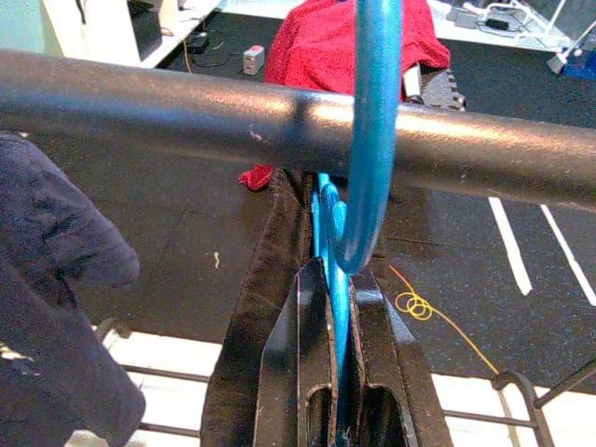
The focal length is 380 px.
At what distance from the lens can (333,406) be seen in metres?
0.065

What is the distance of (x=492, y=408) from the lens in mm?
906

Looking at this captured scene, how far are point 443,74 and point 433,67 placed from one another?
4.4 cm

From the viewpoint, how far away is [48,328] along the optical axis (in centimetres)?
40.3

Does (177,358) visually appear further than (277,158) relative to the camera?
Yes

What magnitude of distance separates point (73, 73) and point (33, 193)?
1.002ft

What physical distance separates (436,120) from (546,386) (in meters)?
1.135

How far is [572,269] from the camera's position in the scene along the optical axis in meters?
1.206

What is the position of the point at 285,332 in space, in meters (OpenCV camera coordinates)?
(-0.003, 0.023, 0.075)

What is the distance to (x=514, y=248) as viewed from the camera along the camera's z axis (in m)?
1.249

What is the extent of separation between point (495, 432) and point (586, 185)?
998 mm

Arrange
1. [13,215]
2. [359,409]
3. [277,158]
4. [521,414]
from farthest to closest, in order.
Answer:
1. [521,414]
2. [13,215]
3. [277,158]
4. [359,409]

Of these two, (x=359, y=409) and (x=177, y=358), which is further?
(x=177, y=358)

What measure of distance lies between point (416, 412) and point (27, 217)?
388mm

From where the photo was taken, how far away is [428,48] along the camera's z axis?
1142 millimetres

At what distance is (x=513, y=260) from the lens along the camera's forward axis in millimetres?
1217

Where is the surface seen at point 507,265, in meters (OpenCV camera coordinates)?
(0.668, 0.146, 1.198)

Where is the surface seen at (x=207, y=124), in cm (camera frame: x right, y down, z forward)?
(-2.4, -2.5, 9.6)

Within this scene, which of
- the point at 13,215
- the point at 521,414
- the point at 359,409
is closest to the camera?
the point at 359,409

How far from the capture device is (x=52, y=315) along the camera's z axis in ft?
1.325

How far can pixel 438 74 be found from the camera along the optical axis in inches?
45.50

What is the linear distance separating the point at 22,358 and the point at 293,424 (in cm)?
46.7

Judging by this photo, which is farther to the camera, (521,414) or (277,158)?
(521,414)
